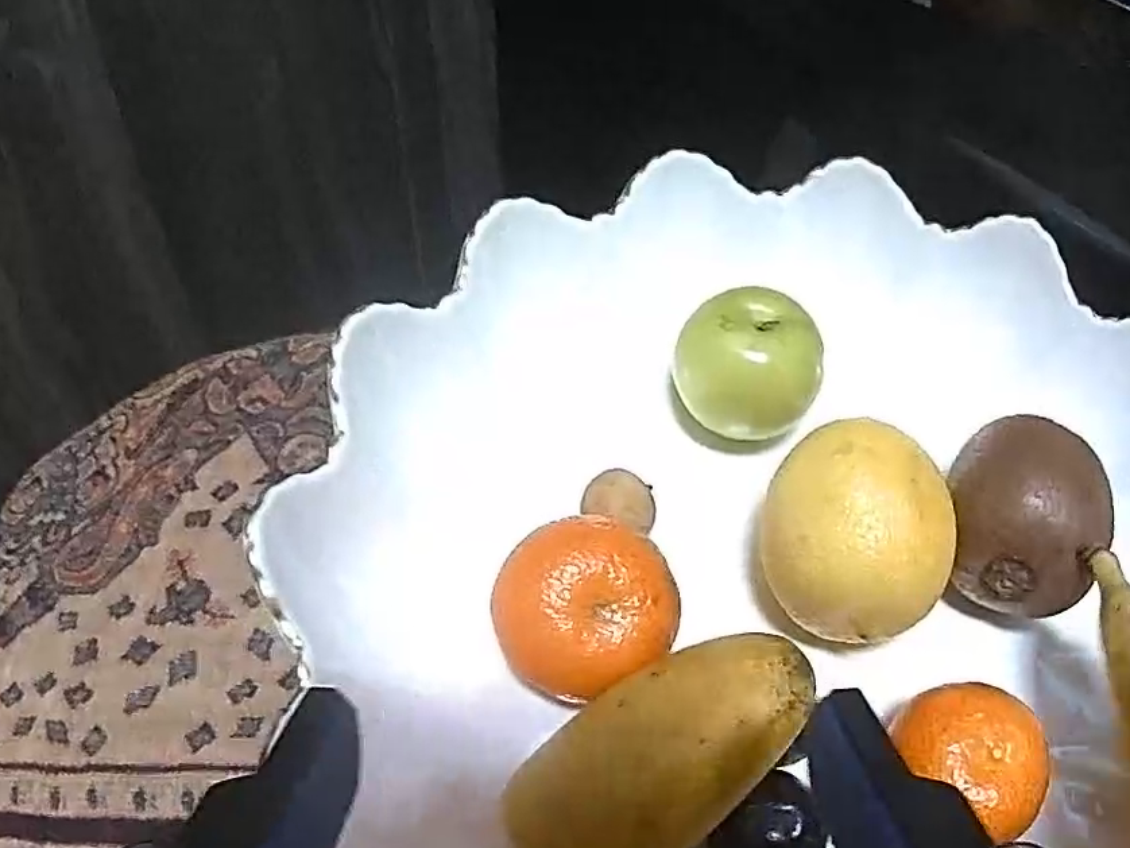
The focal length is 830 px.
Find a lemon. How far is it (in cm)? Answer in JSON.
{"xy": [858, 537], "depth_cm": 19.8}
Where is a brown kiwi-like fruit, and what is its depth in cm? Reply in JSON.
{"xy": [1030, 488], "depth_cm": 20.4}
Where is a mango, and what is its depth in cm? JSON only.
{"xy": [656, 762], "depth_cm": 16.0}
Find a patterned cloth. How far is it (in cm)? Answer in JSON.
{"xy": [116, 665], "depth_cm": 22.6}
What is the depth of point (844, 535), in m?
0.20
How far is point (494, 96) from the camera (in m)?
0.47
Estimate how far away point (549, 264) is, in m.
0.25
